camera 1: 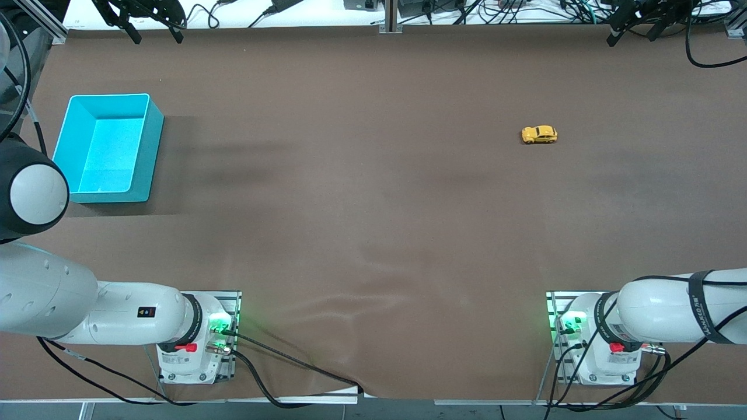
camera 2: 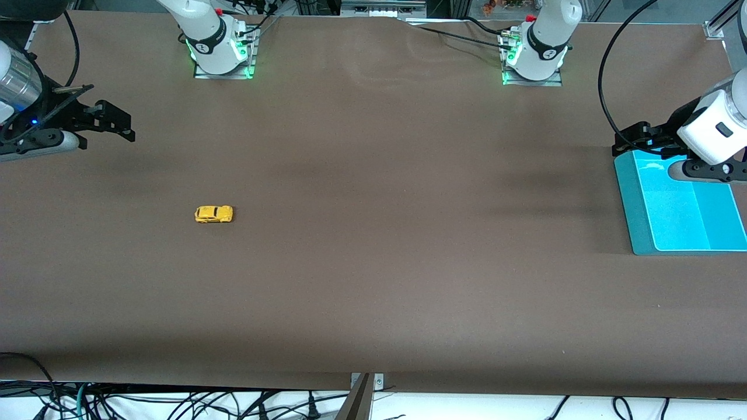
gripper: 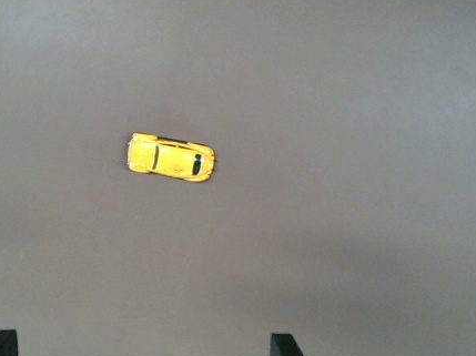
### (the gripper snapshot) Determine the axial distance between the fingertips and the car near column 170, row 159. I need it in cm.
35.0

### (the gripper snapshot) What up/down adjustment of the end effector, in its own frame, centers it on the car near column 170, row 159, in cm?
up: 5.1

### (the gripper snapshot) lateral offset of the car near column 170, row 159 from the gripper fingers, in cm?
right: 0.8

